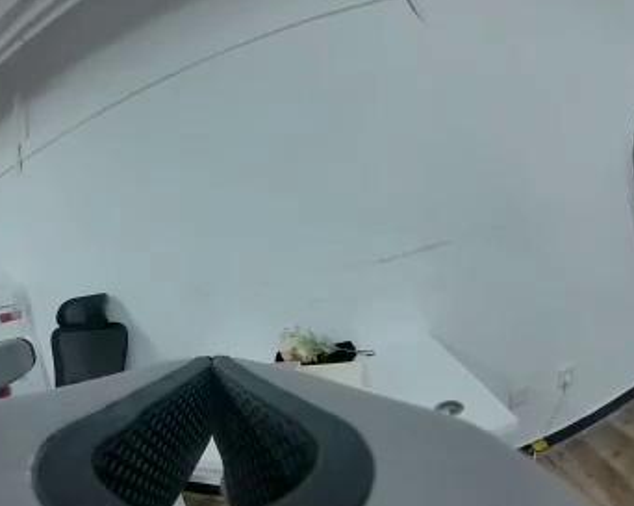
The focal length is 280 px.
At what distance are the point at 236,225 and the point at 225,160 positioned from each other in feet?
0.966

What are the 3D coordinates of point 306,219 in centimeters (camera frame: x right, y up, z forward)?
(-3.7, 13.1, 112.8)

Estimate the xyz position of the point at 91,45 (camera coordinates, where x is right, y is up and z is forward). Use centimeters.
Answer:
(-134.7, 137.2, 109.4)

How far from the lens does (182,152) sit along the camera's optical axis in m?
1.124

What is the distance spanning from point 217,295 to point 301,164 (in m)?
0.659

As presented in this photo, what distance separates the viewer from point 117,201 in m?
1.137

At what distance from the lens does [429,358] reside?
36.43 inches

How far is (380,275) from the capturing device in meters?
1.133

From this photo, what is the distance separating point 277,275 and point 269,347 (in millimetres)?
305

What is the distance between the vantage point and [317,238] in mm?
1131

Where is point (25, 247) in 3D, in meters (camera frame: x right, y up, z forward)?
(-1.859, -0.025, 1.160)

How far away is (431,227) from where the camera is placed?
1124mm

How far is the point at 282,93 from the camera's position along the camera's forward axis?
43.66 inches

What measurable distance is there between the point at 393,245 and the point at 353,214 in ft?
0.643

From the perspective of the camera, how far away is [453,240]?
3.688 feet

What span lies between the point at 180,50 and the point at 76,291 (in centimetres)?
148.4

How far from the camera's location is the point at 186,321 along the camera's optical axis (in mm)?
1156

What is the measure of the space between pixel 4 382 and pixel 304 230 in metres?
1.063
